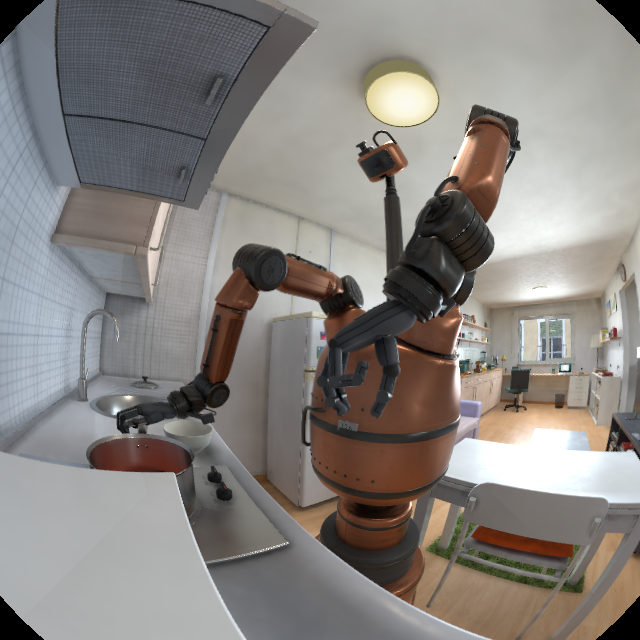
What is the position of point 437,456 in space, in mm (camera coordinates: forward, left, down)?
(447, -249, 290)

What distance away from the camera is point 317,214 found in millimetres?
2215

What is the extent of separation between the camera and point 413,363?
45.4 cm

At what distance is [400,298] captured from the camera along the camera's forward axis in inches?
8.85

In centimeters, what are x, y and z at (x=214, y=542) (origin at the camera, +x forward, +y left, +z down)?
(23.0, 14.3, 30.1)

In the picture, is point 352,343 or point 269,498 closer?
point 352,343

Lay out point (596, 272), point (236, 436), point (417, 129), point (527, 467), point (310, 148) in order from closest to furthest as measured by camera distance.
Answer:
1. point (527, 467)
2. point (417, 129)
3. point (310, 148)
4. point (236, 436)
5. point (596, 272)

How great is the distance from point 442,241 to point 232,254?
6.180 feet

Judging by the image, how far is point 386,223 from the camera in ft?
2.28

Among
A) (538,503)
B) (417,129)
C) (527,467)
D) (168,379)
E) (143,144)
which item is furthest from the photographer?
(168,379)

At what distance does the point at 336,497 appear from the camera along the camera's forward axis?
165.2 cm

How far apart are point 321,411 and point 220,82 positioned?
62.7 cm

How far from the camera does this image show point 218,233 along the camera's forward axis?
5.845ft

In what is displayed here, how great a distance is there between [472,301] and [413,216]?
367.6cm

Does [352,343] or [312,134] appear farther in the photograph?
[312,134]

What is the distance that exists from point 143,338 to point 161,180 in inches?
52.30

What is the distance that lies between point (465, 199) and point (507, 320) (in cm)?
679.1

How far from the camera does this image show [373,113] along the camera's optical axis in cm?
91.8

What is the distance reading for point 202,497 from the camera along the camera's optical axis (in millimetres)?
338

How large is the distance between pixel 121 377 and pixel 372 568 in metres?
1.71

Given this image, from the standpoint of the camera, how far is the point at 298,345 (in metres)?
1.66

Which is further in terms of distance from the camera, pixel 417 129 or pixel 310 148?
pixel 310 148

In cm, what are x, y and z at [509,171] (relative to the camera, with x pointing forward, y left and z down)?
(120.4, -131.3, -102.9)
